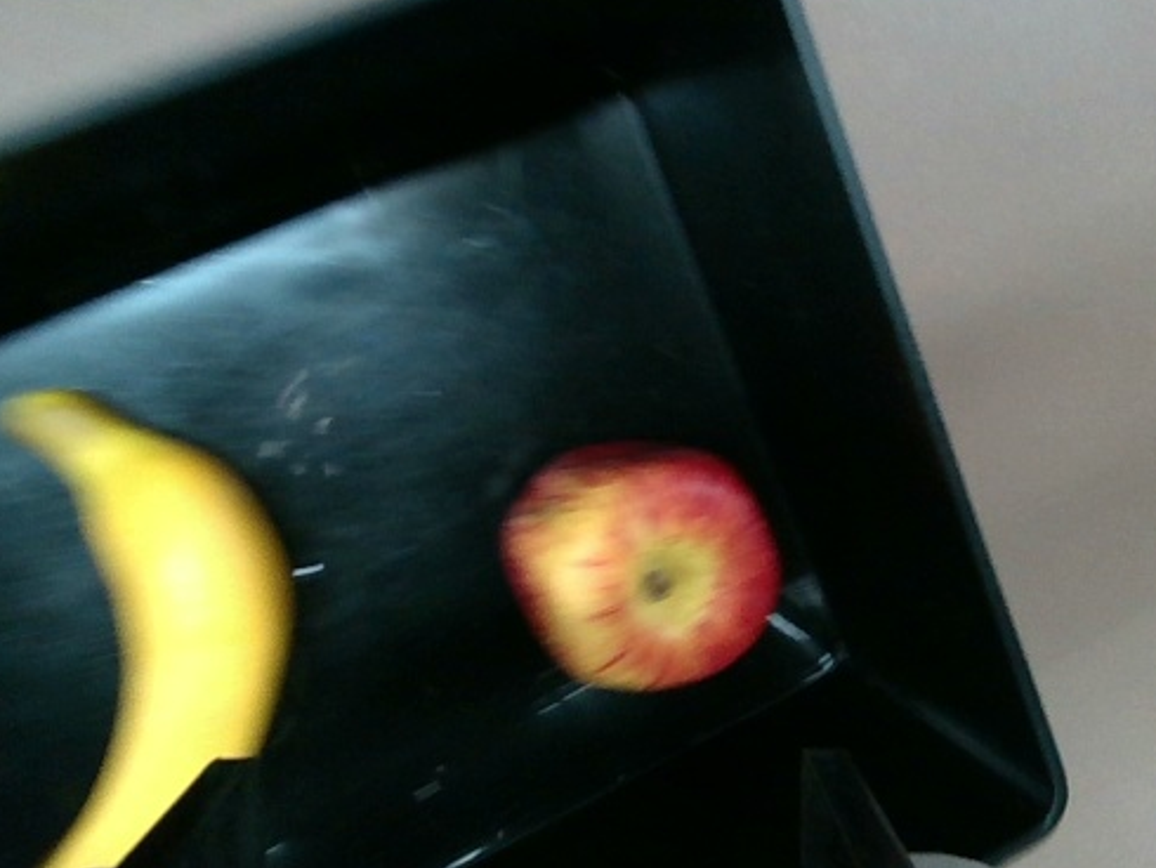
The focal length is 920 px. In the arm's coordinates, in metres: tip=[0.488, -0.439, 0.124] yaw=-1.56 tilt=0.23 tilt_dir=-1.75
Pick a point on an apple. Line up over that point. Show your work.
Apple: at (642, 567)
Going straight down, the gripper lands at: (471, 572)
Gap right in the image ~ 0.039 m
Gap up in the image ~ 0.017 m
Image right, in the arm's axes = (cos(yaw), sin(yaw)) = (cos(-1.56), sin(-1.56)) = (0.011, -1.000)
Image up, in the arm's axes = (-sin(yaw), cos(yaw)) = (1.000, 0.011)
Move = gap right * image right + gap up * image up = 0.039 * (0.011, -1.000) + 0.017 * (1.000, 0.011) = (0.017, -0.039) m
Goal = tip + move = (0.488, -0.439) + (0.017, -0.039) = (0.505, -0.478) m
Distance to move = sqrt(0.017**2 + (-0.039)**2) = 0.043 m
Lined up to begin with (within 0.02 m)? 0.043 >= 0.02, so no
